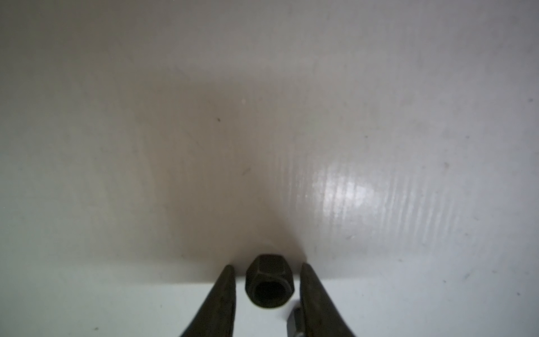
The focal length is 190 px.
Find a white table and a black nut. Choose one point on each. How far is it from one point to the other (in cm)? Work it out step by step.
White table: at (408, 116), depth ≈ 6.9 cm
Black nut: at (270, 284), depth ≈ 8.9 cm
Difference across the image ≈ 8.6 cm
Depth difference = 8.9 - 6.9 = 2.0 cm
Distance = sqrt(difference across the image^2 + depth difference^2) = sqrt(8.6^2 + 2.0^2) = 8.8 cm
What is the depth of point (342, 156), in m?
0.075
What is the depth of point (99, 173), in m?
0.077
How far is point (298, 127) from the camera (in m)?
0.071
